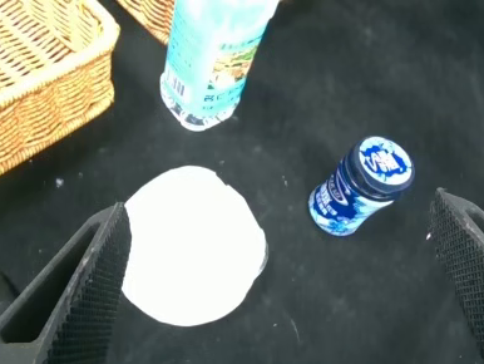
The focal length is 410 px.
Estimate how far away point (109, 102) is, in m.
0.322
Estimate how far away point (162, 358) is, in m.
0.257
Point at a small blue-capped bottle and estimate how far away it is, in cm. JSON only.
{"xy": [370, 180], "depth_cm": 27.5}
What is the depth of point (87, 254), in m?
0.097
